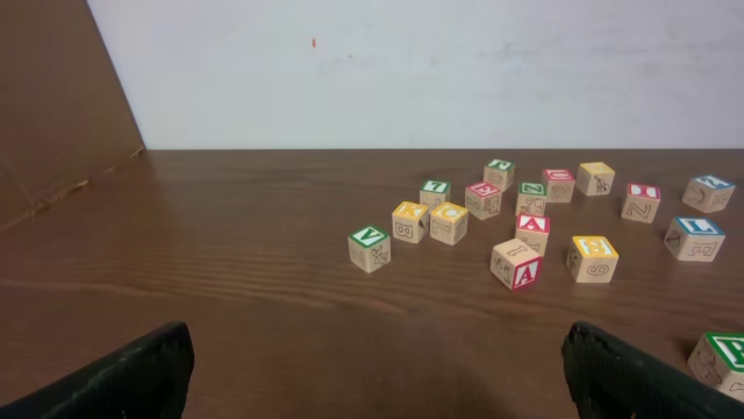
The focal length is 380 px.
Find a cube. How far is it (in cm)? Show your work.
Location: (515, 260)
Edge pixels: (498, 245), (534, 281)
Apparent size = sqrt((534 - 498)**2 + (281 - 245)**2) = 51 px
Real size ~ 4.5 cm
Distance from the camera = focal length * real size / apparent size = 380 * 4.5 / 51 = 33.5 cm
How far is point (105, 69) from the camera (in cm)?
61.4
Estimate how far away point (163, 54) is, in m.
0.600
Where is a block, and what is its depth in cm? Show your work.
Location: (693, 239)
Edge pixels: (693, 260), (695, 218)
Apparent size = sqrt((695 - 693)**2 + (260 - 218)**2) = 42 px
Real size ~ 3.9 cm
Distance from the camera = focal length * real size / apparent size = 380 * 3.9 / 42 = 35.3 cm
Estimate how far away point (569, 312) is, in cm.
30.9
